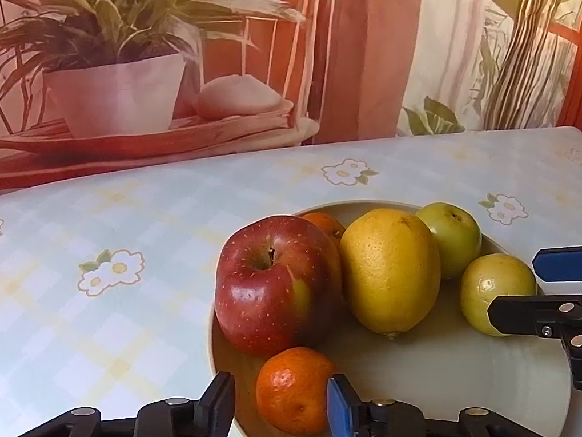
farther one between the red apple located at (x=279, y=267) and the green apple located at (x=456, y=231) ... green apple
the red apple located at (x=279, y=267) width estimate (cm) ... 5.7
d(the red apple located at (x=279, y=267), the green apple located at (x=456, y=231)) (cm) ... 11.2
